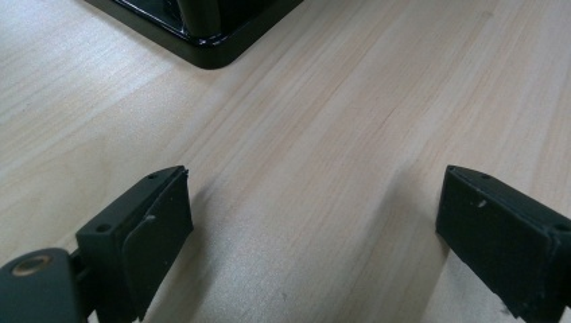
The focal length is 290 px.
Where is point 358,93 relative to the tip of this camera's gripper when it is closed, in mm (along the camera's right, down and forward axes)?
(23, -38, 15)

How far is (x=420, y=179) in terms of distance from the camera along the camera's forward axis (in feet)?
0.36

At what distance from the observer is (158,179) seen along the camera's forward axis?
77 millimetres

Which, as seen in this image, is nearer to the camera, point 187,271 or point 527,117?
point 187,271

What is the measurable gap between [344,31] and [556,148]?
0.10 metres

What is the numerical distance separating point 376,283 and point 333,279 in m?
0.01

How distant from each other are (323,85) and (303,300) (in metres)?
0.09

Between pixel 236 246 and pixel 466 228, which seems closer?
pixel 466 228

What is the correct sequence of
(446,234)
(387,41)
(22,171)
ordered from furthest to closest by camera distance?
(387,41) > (22,171) > (446,234)

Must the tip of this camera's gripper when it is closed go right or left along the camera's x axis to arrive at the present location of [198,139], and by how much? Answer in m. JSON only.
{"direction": "left", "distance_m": 0.044}

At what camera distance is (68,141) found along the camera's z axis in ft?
0.38

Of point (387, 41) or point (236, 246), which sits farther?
point (387, 41)

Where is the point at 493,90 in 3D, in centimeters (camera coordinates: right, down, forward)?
(9.4, -3.2, 13.1)

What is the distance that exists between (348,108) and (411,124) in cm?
2.7

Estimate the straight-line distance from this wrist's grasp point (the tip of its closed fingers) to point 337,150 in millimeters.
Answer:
16

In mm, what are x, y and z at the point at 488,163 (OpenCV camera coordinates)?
(79, 1, 113)

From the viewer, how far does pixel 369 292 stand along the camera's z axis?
92 millimetres

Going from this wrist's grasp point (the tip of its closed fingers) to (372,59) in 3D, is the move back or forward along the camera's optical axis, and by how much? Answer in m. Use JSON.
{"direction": "forward", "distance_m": 0.025}

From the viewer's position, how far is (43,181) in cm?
10.8

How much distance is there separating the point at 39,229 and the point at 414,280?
0.13m

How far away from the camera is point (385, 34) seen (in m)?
0.15

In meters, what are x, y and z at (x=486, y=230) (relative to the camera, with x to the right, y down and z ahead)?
(0.049, 0.017, 0.071)

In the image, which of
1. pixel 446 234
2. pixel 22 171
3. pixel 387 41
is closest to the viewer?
pixel 446 234

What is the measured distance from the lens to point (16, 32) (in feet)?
0.48

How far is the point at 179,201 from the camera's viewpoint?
8.2 cm

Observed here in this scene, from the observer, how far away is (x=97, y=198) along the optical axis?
4.13 inches
